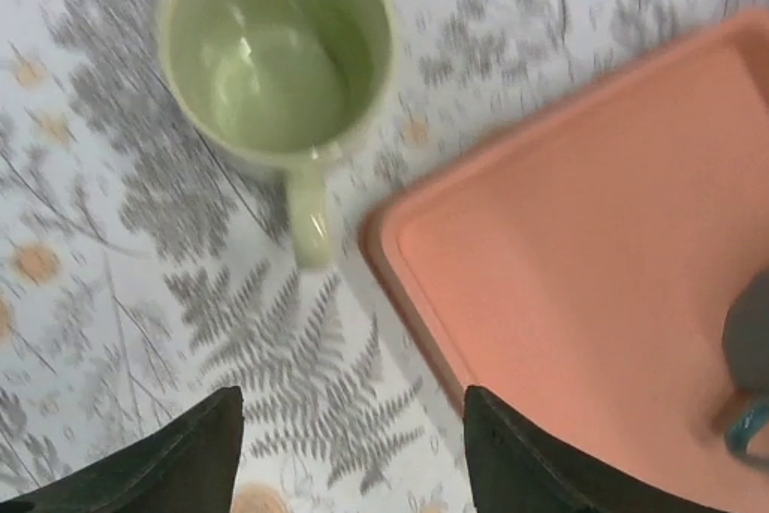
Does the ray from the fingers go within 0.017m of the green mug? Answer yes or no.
No
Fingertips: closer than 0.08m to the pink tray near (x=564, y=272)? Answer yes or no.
No
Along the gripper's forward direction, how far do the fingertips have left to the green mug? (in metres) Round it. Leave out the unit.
0.21
